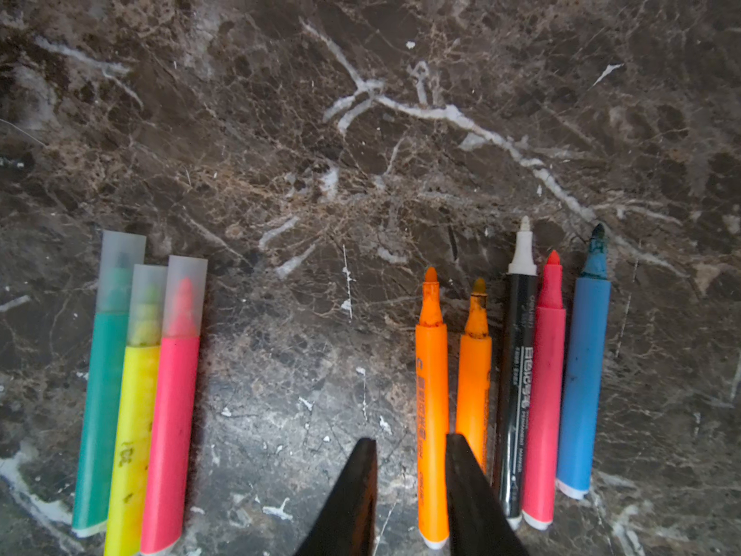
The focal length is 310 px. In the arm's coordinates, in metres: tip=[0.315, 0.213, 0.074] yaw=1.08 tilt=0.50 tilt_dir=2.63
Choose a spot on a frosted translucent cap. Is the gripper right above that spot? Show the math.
Frosted translucent cap: pixel (120, 270)
Spot straight below the gripper: (410, 388)
Offset right in the image ≈ -0.137 m
Offset up in the image ≈ 0.055 m
Image right, in the arm's axes = (cos(yaw), sin(yaw)) = (cos(1.08), sin(1.08)) = (0.471, 0.882)
Image up, in the arm's axes = (-sin(yaw), cos(yaw)) = (-0.882, 0.471)
Move = offset right × image right + offset up × image up = -0.137 × (0.471, 0.882) + 0.055 × (-0.882, 0.471) = (-0.113, -0.095) m
Goal = tip + move = (0.315, 0.213) + (-0.113, -0.095) = (0.202, 0.118) m
Length of the move = √((-0.113)² + (-0.095)²) = 0.148 m
Lined up (within 0.02 m)? 0.148 ≥ 0.02, so no
